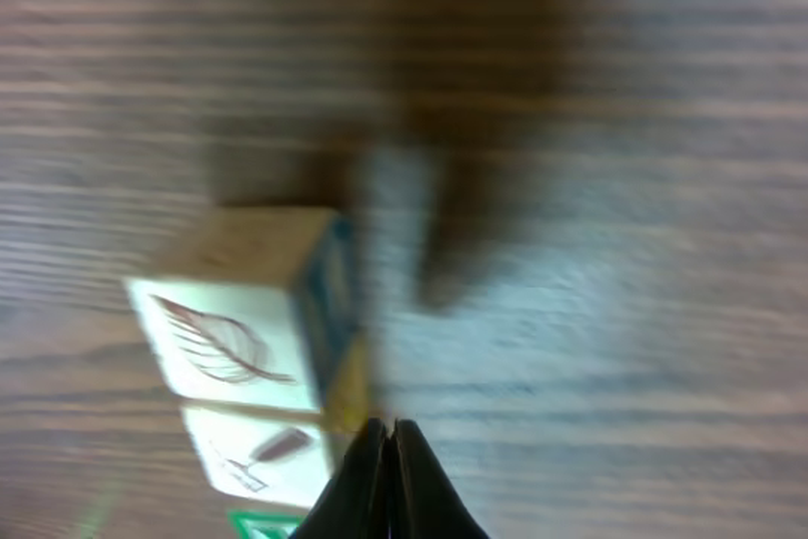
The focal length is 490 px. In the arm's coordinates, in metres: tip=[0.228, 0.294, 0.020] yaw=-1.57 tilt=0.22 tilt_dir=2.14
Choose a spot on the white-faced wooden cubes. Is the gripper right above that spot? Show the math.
White-faced wooden cubes: pixel (232, 333)
Where the gripper would land: (408, 352)
Offset right in the picture ≈ -0.027 m
Offset up in the picture ≈ 0.026 m
Picture right, in the arm's axes = (cos(yaw), sin(yaw)) = (cos(-1.57), sin(-1.57)) = (0.001, -1.000)
Picture up, in the arm's axes = (-sin(yaw), cos(yaw)) = (1.000, 0.001)
Move = offset right × picture right + offset up × picture up = -0.027 × (0.001, -1.000) + 0.026 × (1.000, 0.001) = (0.026, 0.027) m
New position = tip + move = (0.228, 0.294) + (0.026, 0.027) = (0.254, 0.321) m
Distance to move = √(0.026² + 0.027²) = 0.037 m
Lined up (within 0.02 m)? 0.037 ≥ 0.02, so no
